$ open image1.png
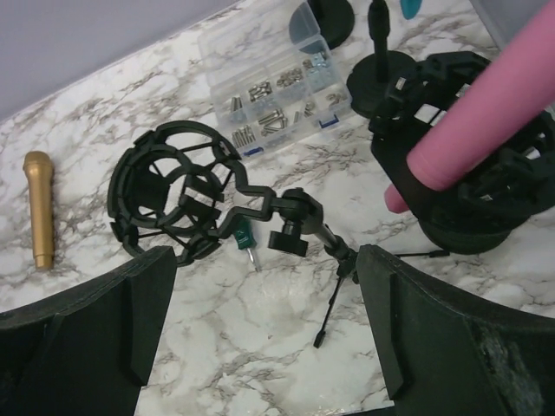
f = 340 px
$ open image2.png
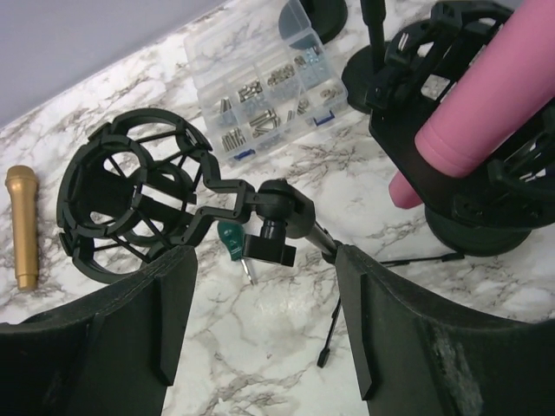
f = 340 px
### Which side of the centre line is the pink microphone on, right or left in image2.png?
right

